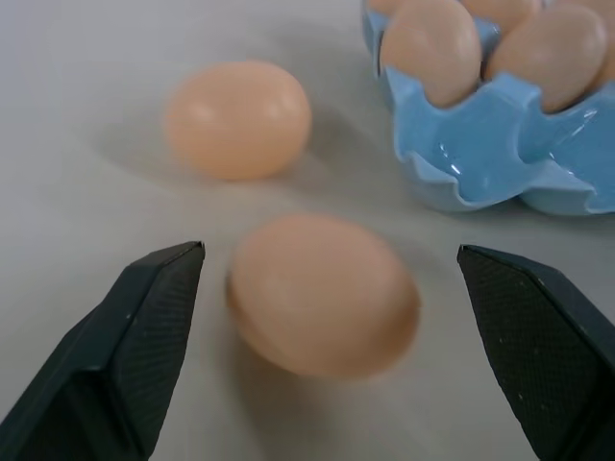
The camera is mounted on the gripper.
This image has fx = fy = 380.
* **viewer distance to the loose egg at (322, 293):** 3.2 in
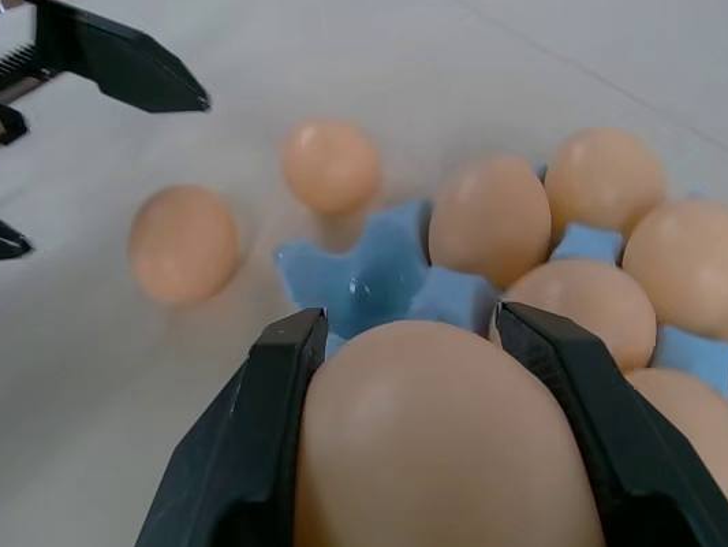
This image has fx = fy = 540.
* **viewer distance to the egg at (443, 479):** 2.4 in
